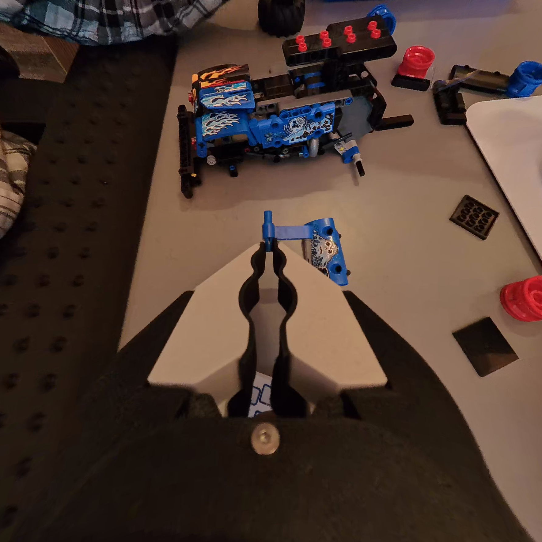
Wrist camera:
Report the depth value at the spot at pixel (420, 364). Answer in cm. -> 6.9cm
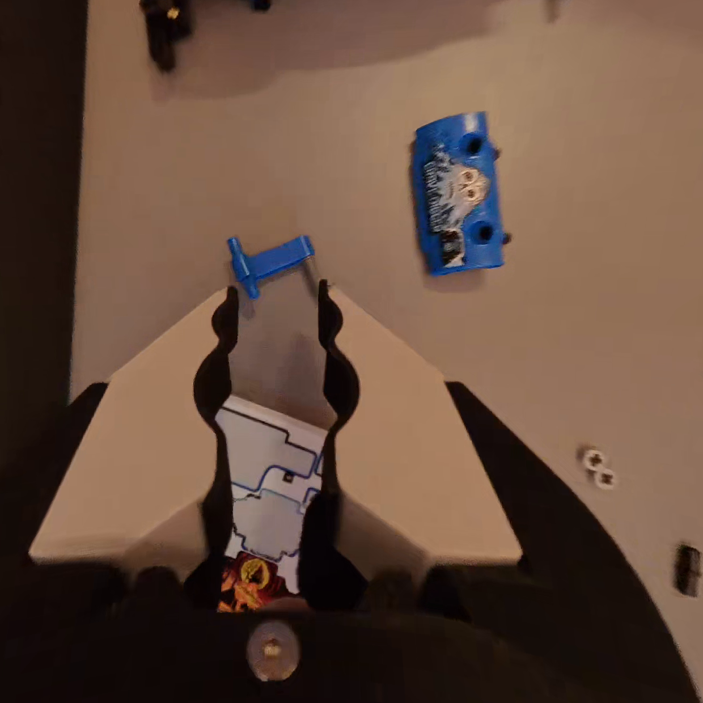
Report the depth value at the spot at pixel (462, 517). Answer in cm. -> 7.2cm
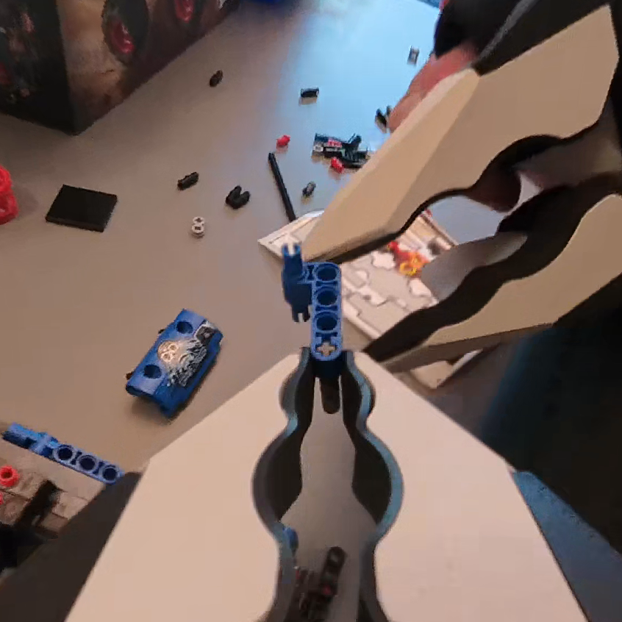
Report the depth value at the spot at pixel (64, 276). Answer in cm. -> 33.6cm
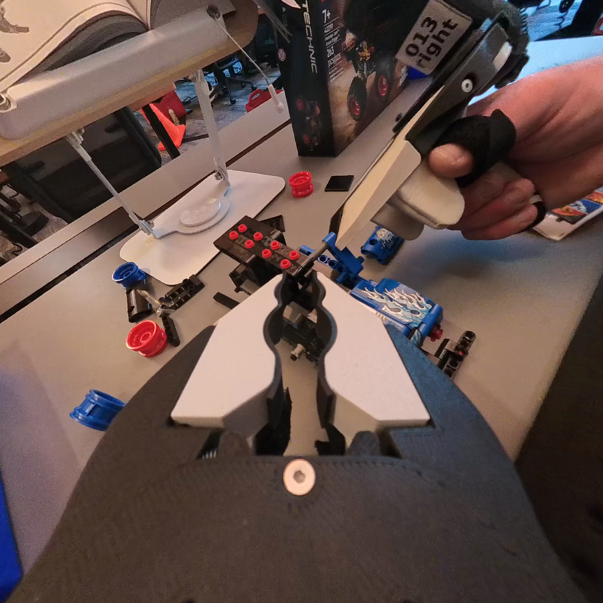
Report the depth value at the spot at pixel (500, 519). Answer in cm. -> 4.7cm
